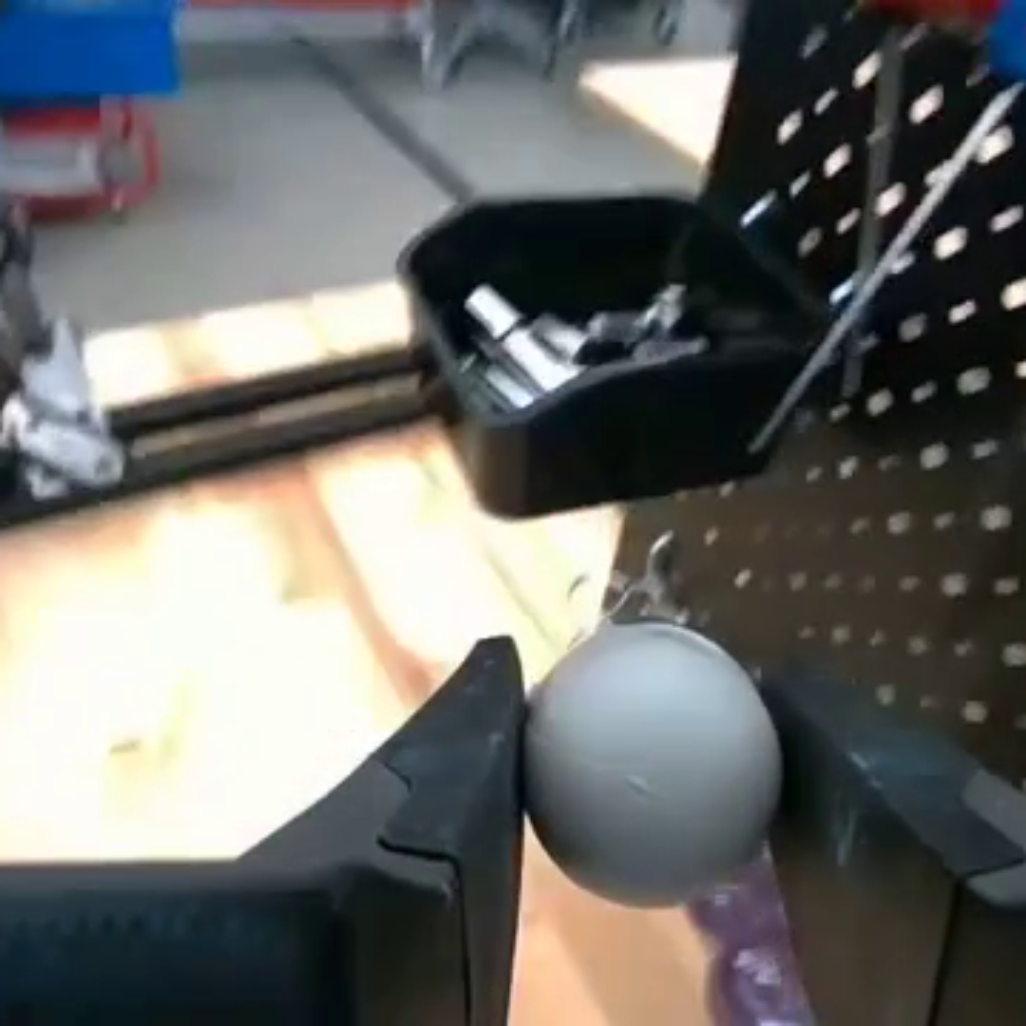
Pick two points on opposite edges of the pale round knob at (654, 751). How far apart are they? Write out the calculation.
Actual size ≈ 2.8 cm
Edges: (654, 622), (654, 907)
Size in the image = 907 − 622 = 285 px
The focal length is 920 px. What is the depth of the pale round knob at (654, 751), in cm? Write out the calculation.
Depth = focal length × actual size ÷ size in the image = 920 × 2.8 ÷ 285 = 9.0 cm
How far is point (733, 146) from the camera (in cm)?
28.1
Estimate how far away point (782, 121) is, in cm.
26.1
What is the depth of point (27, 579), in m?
0.51
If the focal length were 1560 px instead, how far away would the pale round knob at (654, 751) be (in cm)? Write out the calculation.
Depth = focal length × actual size ÷ size in the image = 1560 × 2.8 ÷ 285 = 15.3 cm
